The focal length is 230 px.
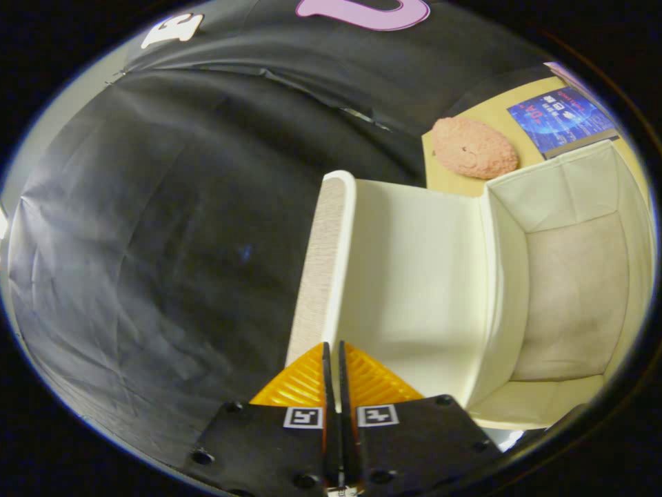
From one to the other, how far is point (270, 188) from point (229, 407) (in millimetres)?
480

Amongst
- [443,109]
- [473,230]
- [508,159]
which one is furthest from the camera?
[443,109]

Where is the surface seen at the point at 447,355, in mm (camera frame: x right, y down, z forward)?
(99, 103, 154)

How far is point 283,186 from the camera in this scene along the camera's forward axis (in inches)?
19.14

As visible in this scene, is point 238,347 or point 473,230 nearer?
point 473,230

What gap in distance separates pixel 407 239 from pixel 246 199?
1.261ft

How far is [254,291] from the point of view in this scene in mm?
438

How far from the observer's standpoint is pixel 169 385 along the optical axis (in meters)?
0.30

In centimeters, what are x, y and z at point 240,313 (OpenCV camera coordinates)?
(-18.5, 15.0, 41.6)

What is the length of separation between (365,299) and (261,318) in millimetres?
347

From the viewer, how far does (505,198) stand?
0.20 metres

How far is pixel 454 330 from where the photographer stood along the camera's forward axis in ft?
0.53

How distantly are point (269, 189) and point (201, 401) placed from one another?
572mm

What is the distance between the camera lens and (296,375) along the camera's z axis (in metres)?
0.10

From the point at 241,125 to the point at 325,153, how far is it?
0.777ft

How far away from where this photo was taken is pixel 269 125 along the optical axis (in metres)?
0.50

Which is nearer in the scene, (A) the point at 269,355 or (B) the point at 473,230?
(B) the point at 473,230

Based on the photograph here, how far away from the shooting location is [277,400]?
0.08 m

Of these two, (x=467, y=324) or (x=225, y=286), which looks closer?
(x=467, y=324)

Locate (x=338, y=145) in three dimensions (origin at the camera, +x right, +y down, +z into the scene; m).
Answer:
(0.021, -0.324, 0.566)

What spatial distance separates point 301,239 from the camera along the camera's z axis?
49.0 centimetres

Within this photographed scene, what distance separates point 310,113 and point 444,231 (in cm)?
58.1

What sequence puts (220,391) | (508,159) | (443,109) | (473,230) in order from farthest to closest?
(443,109), (220,391), (508,159), (473,230)
